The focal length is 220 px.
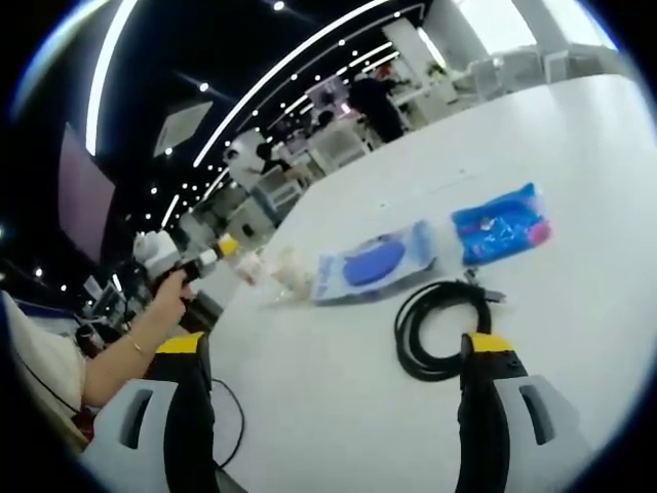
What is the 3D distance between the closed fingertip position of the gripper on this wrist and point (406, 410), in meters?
0.120

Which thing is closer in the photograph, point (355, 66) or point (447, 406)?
point (447, 406)

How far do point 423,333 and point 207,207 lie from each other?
18.643 ft

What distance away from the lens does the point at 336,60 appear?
163.93 inches

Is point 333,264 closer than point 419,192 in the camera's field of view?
Yes

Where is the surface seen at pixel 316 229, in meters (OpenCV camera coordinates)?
(-0.049, -0.035, 0.632)

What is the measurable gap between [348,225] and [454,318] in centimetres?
36.2

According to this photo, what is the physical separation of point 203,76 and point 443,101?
348.3 cm

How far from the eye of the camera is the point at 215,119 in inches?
136.59

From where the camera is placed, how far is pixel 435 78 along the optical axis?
85.21 inches

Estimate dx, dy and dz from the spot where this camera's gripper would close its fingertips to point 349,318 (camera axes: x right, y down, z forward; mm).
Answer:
(11, 54, 166)

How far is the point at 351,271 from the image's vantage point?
14.05 inches

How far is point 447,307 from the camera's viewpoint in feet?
0.698

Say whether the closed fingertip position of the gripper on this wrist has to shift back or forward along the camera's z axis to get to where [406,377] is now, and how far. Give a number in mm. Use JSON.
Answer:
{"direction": "forward", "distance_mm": 53}

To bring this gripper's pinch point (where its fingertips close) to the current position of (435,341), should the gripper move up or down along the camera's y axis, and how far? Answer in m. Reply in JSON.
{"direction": "down", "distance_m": 0.048}

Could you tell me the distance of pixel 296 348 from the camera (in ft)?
1.003

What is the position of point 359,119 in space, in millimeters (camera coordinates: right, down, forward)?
(368, -1724, 2728)

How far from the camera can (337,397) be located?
20.2 centimetres

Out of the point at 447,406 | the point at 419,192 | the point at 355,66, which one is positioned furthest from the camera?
the point at 355,66

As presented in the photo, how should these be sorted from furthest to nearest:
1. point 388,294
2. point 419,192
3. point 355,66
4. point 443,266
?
point 355,66
point 419,192
point 388,294
point 443,266

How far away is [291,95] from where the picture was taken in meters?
4.655

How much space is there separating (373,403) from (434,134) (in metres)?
0.820

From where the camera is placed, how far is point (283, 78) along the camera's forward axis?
3986mm

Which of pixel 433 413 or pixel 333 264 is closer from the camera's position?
pixel 433 413

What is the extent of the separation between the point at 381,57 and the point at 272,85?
280.5 cm

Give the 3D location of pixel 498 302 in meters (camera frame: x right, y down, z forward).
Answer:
(0.159, 0.059, 0.161)

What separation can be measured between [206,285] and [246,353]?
175.2cm
